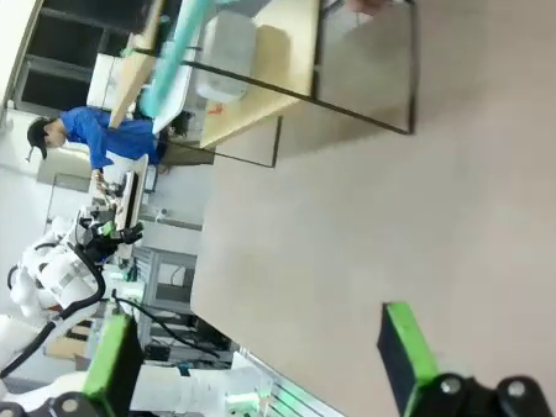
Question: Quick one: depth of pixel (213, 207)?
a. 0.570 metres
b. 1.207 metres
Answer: b.

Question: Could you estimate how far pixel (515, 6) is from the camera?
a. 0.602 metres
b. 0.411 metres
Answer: b.

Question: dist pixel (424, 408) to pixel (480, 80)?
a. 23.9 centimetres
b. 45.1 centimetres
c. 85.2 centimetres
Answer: b.

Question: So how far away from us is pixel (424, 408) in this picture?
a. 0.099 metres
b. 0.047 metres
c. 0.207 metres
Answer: a.

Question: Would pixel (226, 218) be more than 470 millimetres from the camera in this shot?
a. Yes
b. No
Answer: a.

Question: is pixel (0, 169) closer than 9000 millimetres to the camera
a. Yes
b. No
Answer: a.

